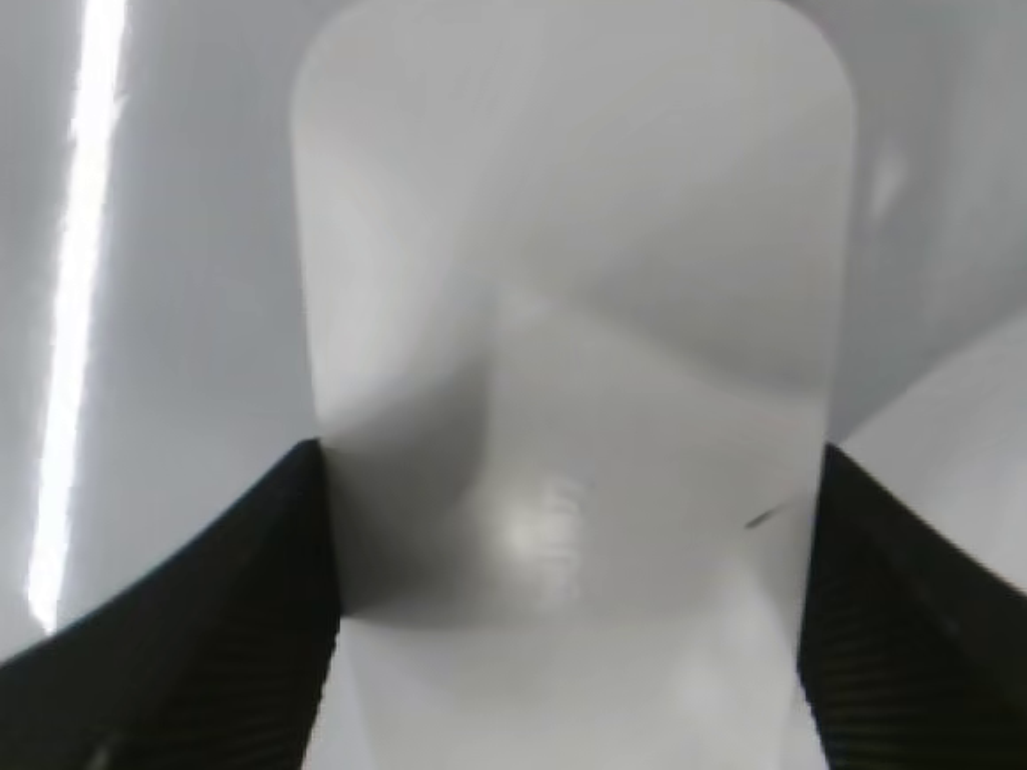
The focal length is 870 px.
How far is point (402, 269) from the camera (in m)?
0.100
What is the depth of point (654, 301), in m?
0.099
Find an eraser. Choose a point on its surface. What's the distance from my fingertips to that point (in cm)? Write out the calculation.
Where the fingertips would meet: at (562, 495), depth ~ 12.1 cm
Eraser: at (569, 308), depth ~ 9.9 cm
Forward = object depth - fingertip depth = 9.9 - 12.1 = -2.2 cm
Right of the fingertips ~ 0.1 cm
Down from the fingertips ~ -2.6 cm
Total distance = sqrt(forward**2 + right**2 + down**2) = sqrt((-2.2)**2 + 0.1**2 + (-2.6)**2) = 3.4 cm
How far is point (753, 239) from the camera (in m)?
0.096
